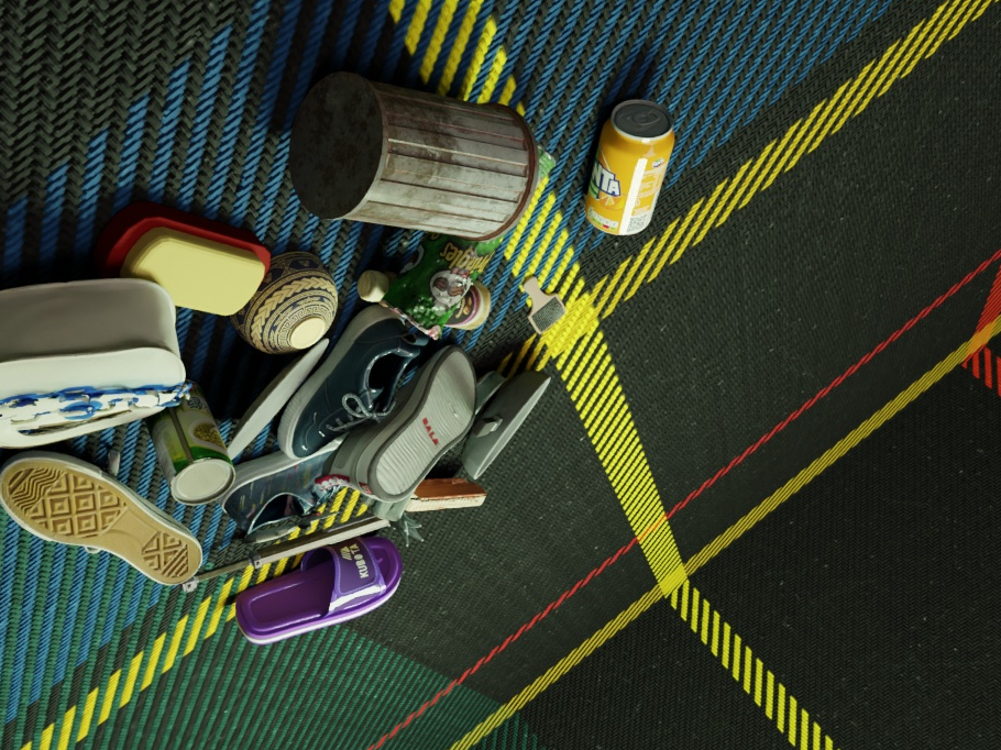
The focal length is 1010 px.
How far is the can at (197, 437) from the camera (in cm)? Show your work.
Edges: (170, 408), (212, 501)
Real size across the view ≈ 10.3 cm
Size in the image = sqrt((212 - 170)^2 + (501 - 408)^2) = 102 px
Distance from the camera = focal length * real size / size in the image = 1010 * 10.3 / 102 = 102.0 cm
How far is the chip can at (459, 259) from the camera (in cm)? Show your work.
Edges: (542, 148), (411, 325)
Real size across the view ≈ 22.7 cm
Size in the image = sqrt((542 - 411)^2 + (325 - 148)^2) = 220 px
Distance from the camera = focal length * real size / size in the image = 1010 * 22.7 / 220 = 104.2 cm
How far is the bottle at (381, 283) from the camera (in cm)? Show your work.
Edges: (358, 293), (491, 309)
Real size across the view ≈ 14.9 cm
Size in the image = sqrt((491 - 358)^2 + (309 - 293)^2) = 134 px
Distance from the camera = focal length * real size / size in the image = 1010 * 14.9 / 134 = 112.3 cm
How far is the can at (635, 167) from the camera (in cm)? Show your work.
Edges: (647, 100), (611, 234)
Real size across the view ≈ 15.9 cm
Size in the image = sqrt((647 - 611)^2 + (234 - 100)^2) = 139 px
Distance from the camera = focal length * real size / size in the image = 1010 * 15.9 / 139 = 115.5 cm
